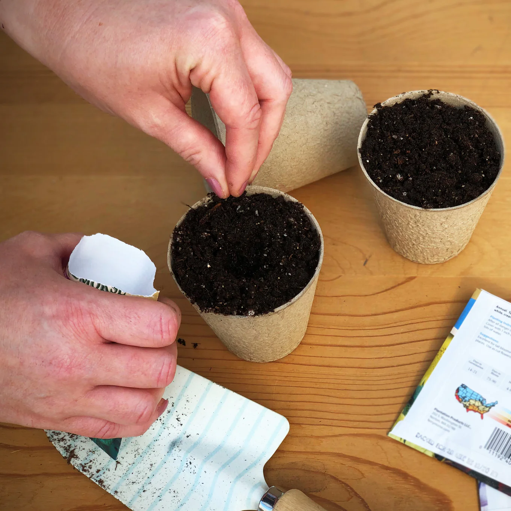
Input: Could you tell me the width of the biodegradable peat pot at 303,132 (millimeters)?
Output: Just about 81 mm.
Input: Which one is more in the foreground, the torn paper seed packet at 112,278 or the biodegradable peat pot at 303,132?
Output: The torn paper seed packet is closer to the camera.
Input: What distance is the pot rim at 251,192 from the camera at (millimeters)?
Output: 380 mm from the camera.
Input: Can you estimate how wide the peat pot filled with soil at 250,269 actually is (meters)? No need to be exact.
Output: 0.07 m, roughly.
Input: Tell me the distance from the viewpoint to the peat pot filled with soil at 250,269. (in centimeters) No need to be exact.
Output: Roughly 37 cm from the viewpoint.
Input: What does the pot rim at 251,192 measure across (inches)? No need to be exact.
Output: 3 in, roughly.
